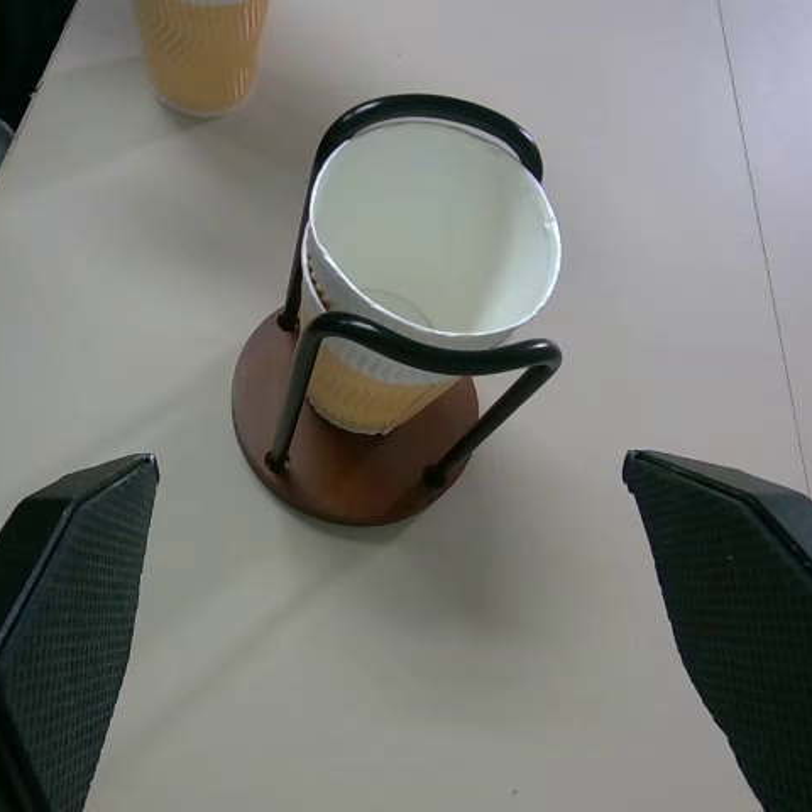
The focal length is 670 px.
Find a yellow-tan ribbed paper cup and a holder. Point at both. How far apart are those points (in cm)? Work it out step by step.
Yellow-tan ribbed paper cup: pixel (200, 43), depth ≈ 29.6 cm
Holder: pixel (347, 477), depth ≈ 26.6 cm
Gap in the image plane ≈ 20.1 cm
Depth gap = 29.6 - 26.6 = 3.0 cm
Distance = √(gap in the image plane² + depth gap²) = √(20.1² + 3.0²) = 20.3 cm
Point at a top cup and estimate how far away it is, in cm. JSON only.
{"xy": [433, 232], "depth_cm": 23.5}
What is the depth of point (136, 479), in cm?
9.5
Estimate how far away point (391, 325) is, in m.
0.17
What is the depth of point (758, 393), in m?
0.34
